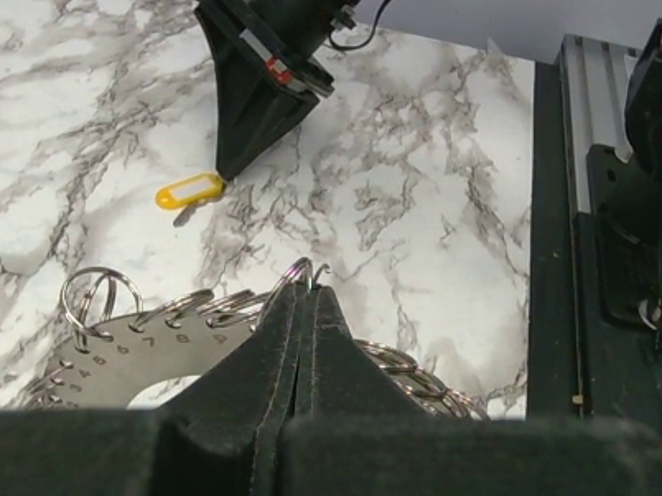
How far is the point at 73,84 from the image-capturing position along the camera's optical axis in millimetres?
542

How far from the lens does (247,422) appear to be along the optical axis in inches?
2.95

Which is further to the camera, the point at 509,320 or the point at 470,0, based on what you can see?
the point at 470,0

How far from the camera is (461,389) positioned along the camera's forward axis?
0.371m

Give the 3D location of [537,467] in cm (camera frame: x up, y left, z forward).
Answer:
(-1.1, -1.0, 3.2)

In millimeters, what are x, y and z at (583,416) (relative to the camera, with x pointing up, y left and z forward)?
(-98, -147, 377)

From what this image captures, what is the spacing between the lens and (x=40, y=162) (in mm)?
467

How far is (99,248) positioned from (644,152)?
35.6cm

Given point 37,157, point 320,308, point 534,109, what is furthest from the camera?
point 534,109

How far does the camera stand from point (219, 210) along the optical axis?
45.3cm

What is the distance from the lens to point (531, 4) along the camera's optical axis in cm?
68.0

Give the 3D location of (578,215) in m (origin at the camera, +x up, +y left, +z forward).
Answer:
(0.026, -0.191, 0.494)

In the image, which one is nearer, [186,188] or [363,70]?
[186,188]

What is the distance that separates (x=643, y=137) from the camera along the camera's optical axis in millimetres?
401

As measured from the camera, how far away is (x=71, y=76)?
54.9cm

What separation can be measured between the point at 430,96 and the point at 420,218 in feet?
0.559

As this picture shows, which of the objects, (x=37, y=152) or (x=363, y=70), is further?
(x=363, y=70)

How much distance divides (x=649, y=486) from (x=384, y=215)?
43.8 cm

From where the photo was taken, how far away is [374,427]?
0.034 m

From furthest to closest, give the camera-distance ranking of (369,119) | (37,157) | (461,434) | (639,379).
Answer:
1. (369,119)
2. (37,157)
3. (639,379)
4. (461,434)

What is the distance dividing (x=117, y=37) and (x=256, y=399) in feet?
1.964

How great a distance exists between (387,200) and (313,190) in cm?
5.6

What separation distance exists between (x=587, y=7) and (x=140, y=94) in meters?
0.471
